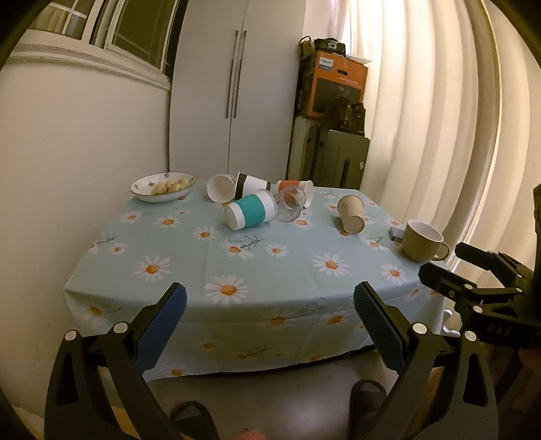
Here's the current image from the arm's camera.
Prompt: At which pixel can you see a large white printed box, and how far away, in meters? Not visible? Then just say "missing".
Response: missing

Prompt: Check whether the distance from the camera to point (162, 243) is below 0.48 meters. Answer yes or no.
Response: yes

